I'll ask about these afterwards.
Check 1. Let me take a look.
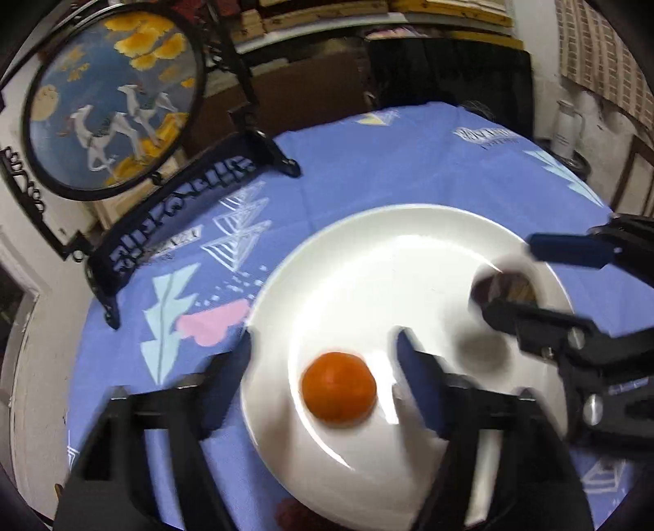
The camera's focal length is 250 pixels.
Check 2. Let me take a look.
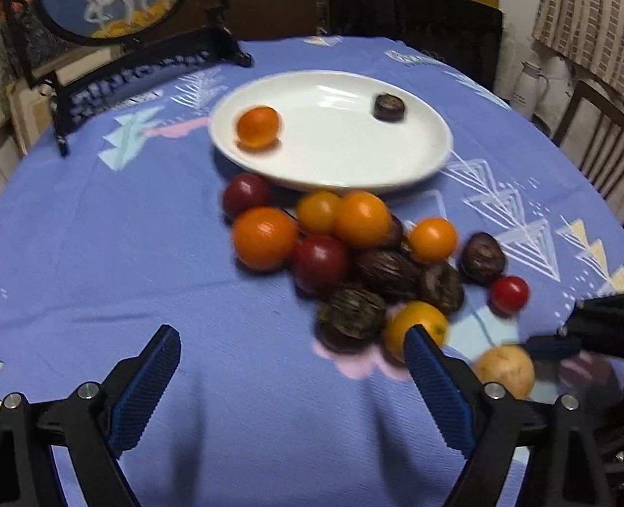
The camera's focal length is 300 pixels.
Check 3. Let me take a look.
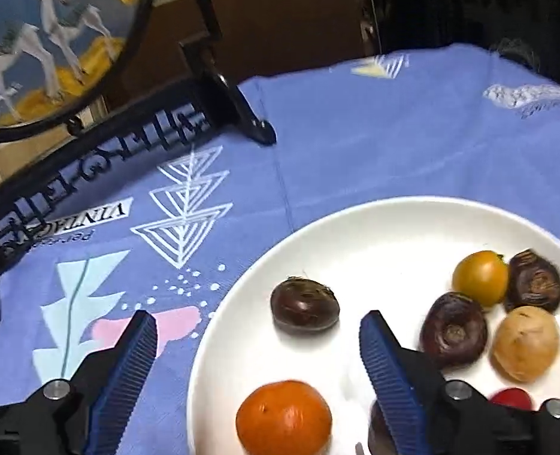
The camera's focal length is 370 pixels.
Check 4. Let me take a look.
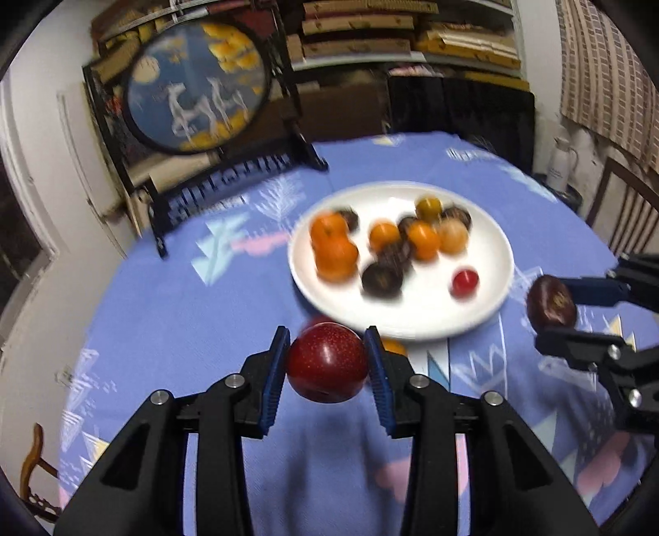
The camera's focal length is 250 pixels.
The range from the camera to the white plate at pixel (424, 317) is 22.2 centimetres.
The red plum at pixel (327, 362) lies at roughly 10.0 centimetres from the camera.
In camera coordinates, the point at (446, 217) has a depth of 29.3 centimetres.
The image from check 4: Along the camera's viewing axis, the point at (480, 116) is 95.3 centimetres out.
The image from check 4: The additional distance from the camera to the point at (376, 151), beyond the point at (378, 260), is 33.6 centimetres.
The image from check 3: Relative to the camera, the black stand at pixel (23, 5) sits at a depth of 24.6 centimetres.
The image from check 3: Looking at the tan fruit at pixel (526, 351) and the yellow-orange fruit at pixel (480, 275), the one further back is the yellow-orange fruit.
